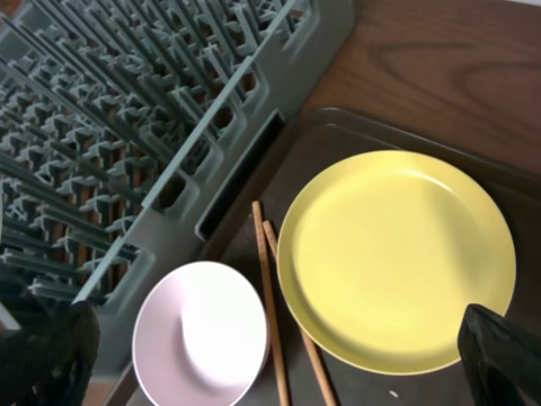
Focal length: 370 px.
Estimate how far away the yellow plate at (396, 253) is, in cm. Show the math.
Physical size ≈ 18.5 cm
Edge pixels: (314, 340), (473, 181)
Apparent size = √((473 − 314)² + (340 − 181)²) = 225 px
Distance = focal length × physical size / apparent size = 370 × 18.5 / 225 = 30.4 cm
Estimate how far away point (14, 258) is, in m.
0.332
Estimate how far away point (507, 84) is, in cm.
34.6
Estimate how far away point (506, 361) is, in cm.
7.6
